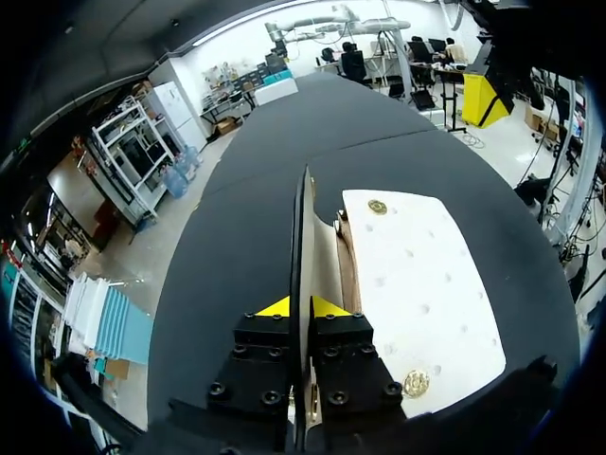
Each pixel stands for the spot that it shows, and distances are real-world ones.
- range the spot at pixel [403, 97] to the spot at pixel [276, 327]: 2.39 m
- depth to the spot at pixel [456, 205]: 0.24 m
- foreground pick, the spot at pixel [145, 136] vs the spot at pixel [403, 97]: the spot at pixel [403, 97]
- camera range to the spot at pixel [179, 191]: 2.70 m
- measured distance the spot at pixel [179, 191] to the spot at pixel [456, 205]: 3.33 m
- real distance the spot at pixel [174, 162] to the spot at pixel [449, 154]: 3.55 m
- the spot at pixel [449, 154] z-depth: 0.31 m
- the spot at pixel [174, 162] camera range: 2.73 m
